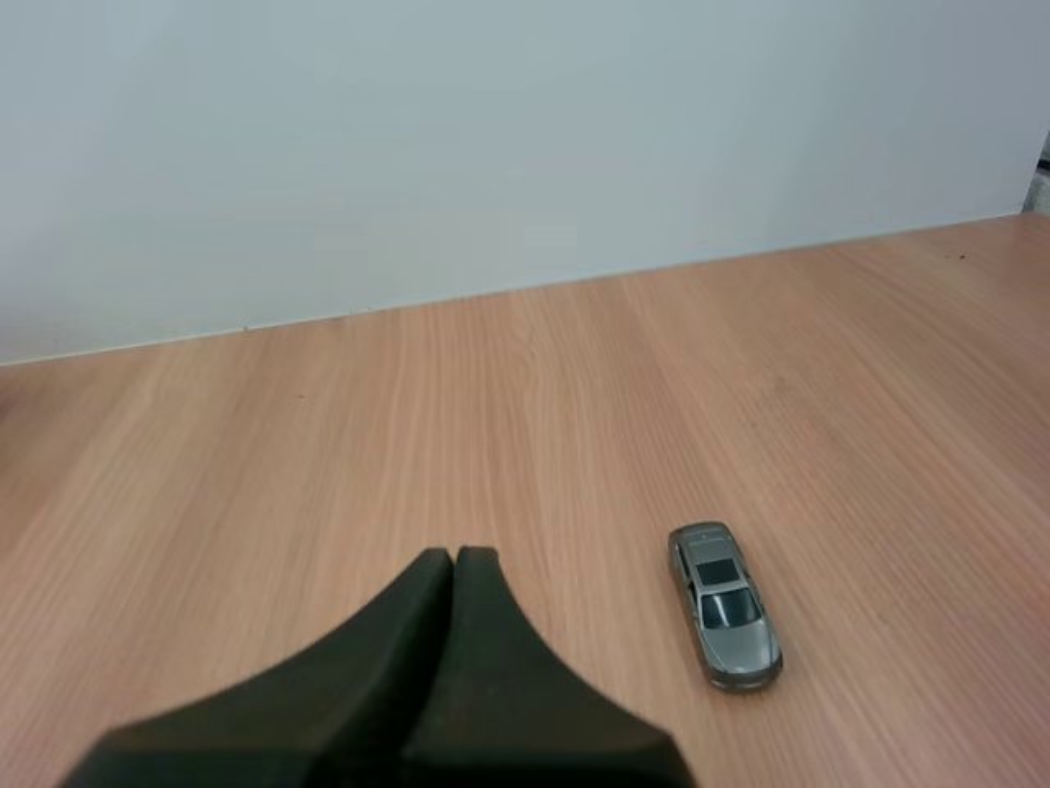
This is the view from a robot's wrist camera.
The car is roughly 2.7 centimeters across.
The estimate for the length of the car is 6.4 centimeters.
